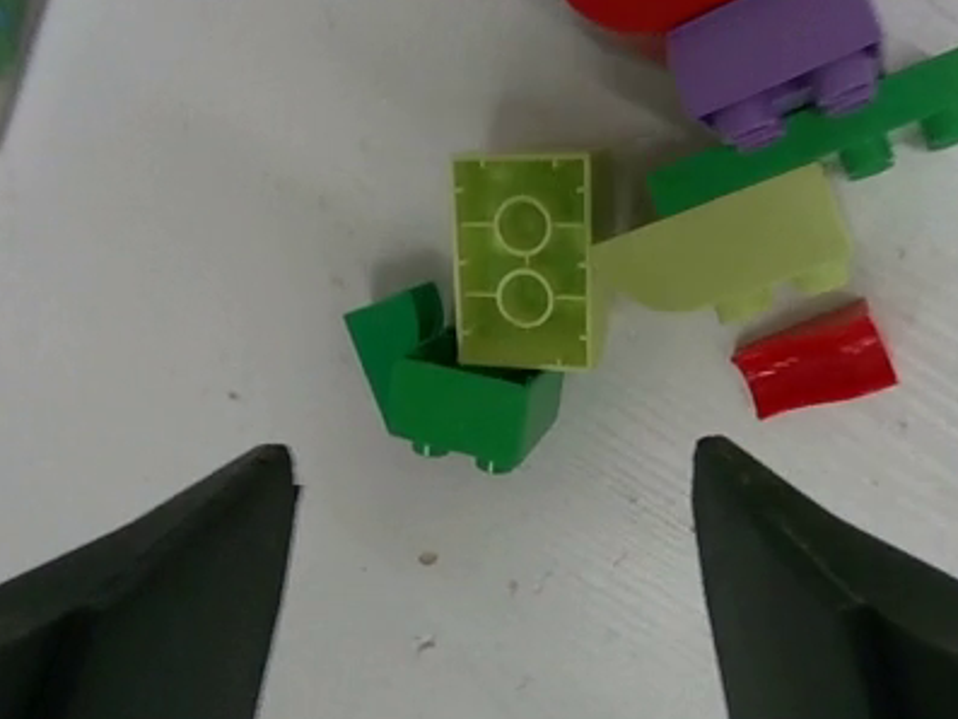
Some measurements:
If the dark green brick at pixel [452, 384] got shoved toward the purple brick at pixel [775, 63], would it move to the right from the camera's view?
Answer: yes
Would a person facing the camera need to reach to their left to get the green plate at pixel [824, 141]?
Answer: yes
Sweeping your gaze from the left side of the picture, which of the purple brick at pixel [775, 63] or the lime two-stud brick at pixel [522, 259] would you notice earlier?
Answer: the lime two-stud brick
If the photo were a map with north at the top, would the purple brick at pixel [775, 63] be south of the dark green brick at pixel [452, 384]?
Answer: no
To move the green plate at pixel [824, 141] farther from the frame's centre, would a left or right pan of the camera help?
Answer: left
